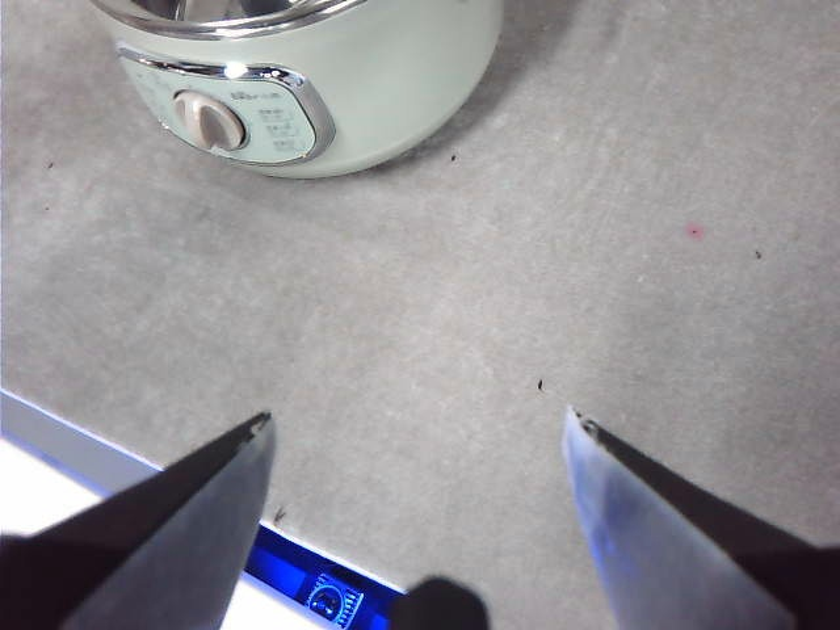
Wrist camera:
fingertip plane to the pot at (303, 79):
21.0 cm
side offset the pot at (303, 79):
6.4 cm to the left
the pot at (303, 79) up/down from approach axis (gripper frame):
7.4 cm up
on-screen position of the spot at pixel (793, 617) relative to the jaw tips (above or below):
below
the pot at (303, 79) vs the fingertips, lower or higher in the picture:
higher
